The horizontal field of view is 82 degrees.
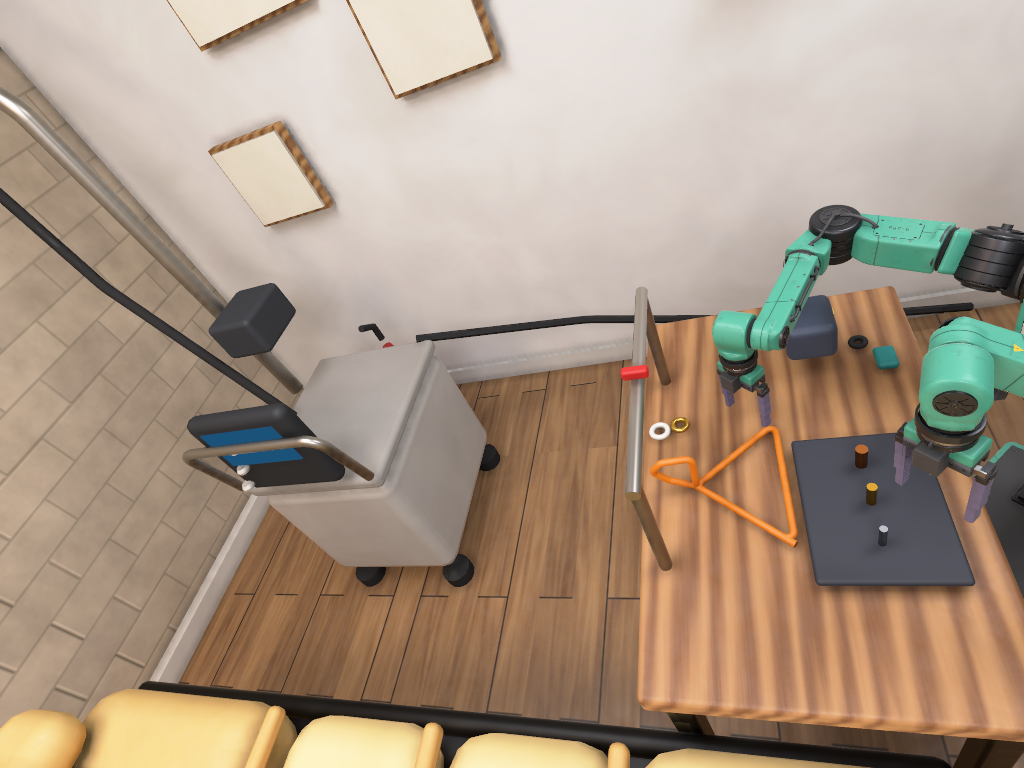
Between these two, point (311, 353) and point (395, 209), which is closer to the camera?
point (395, 209)

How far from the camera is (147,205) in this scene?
8.281 feet

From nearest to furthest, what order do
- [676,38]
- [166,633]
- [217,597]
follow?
[676,38] → [166,633] → [217,597]

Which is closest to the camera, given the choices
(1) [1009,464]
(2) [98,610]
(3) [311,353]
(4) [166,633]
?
(1) [1009,464]

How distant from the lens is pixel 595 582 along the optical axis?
6.522 ft

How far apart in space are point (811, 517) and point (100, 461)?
2.42 meters

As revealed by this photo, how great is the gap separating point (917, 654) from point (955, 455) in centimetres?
36.7

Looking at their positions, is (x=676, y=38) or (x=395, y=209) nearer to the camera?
(x=676, y=38)

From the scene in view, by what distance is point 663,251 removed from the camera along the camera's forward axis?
2.25m

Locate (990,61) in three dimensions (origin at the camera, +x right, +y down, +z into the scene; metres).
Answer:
(1.327, -0.895, 1.624)

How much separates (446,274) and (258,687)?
1.77 m

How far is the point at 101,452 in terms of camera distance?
2.25 meters

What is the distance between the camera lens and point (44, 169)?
7.181ft

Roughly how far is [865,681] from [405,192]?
204.4cm

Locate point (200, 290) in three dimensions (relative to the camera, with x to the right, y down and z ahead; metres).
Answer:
(-1.050, -0.315, 1.974)

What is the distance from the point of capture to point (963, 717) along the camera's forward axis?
0.81m

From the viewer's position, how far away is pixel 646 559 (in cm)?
113.8

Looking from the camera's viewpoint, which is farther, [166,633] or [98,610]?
[166,633]

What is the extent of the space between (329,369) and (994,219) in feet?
7.75

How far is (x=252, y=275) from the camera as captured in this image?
8.926ft

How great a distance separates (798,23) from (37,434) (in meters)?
2.77

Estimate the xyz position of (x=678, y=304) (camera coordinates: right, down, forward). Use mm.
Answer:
(687, -328, 2417)

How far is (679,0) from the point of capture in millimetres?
1647
